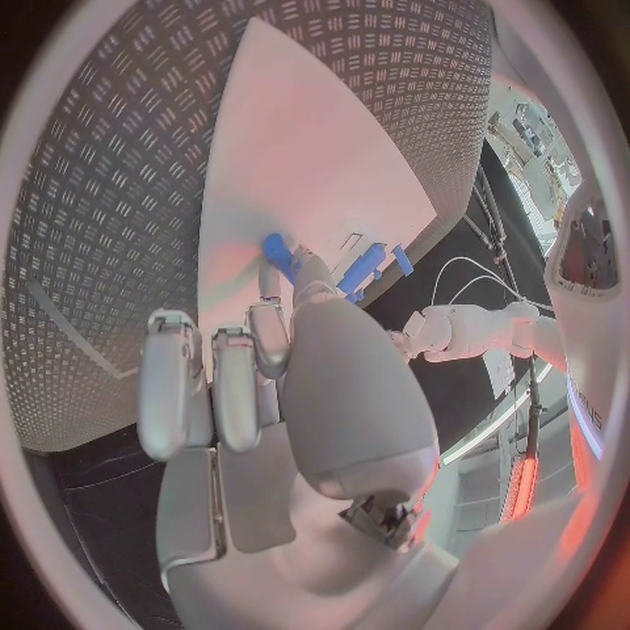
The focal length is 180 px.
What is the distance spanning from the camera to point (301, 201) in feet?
0.342

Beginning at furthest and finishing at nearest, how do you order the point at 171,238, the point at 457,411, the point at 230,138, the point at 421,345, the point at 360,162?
the point at 457,411 > the point at 421,345 > the point at 360,162 > the point at 171,238 > the point at 230,138

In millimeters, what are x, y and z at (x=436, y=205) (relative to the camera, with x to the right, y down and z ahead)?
(226, -153, 241)

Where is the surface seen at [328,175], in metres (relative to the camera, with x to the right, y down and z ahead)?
(0.013, -0.069, 0.097)

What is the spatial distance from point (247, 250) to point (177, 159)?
6.5 cm

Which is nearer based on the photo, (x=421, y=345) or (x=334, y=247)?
(x=334, y=247)

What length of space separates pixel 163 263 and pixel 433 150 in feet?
0.789

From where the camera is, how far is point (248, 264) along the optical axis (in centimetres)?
12.4

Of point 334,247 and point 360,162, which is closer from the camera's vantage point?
point 360,162

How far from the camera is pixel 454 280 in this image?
63.2 cm

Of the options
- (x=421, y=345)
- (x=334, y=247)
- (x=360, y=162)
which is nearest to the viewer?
(x=360, y=162)

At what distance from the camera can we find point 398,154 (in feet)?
0.351

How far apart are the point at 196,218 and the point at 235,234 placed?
2.4cm

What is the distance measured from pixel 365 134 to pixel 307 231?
0.070 meters

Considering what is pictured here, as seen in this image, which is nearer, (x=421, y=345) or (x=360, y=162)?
(x=360, y=162)

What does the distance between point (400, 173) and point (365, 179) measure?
48mm

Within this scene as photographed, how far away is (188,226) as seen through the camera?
0.078m

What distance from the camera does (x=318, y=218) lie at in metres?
0.127

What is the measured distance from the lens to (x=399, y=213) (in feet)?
0.625

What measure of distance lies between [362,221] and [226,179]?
0.443 feet

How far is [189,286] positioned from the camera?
11.0 cm

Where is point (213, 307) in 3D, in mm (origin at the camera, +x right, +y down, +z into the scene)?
(-80, -4, 138)

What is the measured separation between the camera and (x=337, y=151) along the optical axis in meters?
0.085
